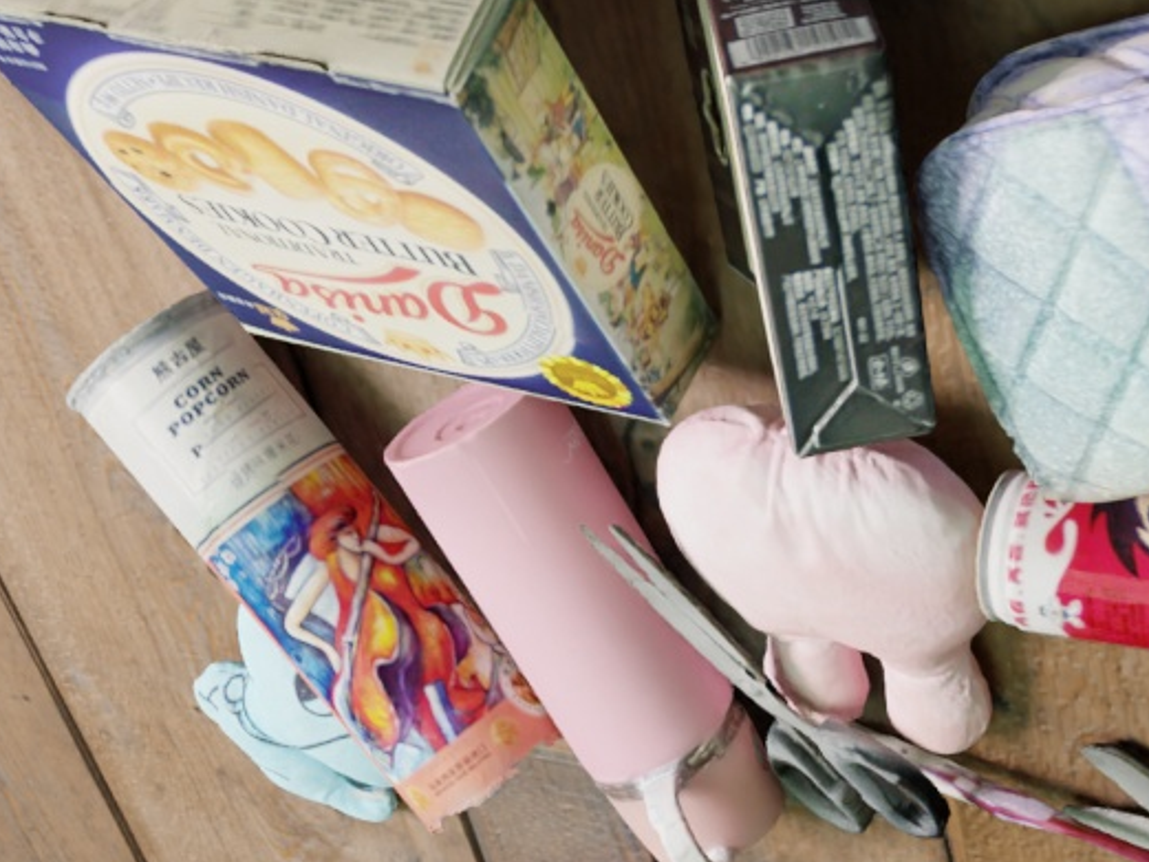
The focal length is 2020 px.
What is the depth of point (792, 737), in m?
0.72
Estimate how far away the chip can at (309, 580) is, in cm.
77.3
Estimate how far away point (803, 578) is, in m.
0.66
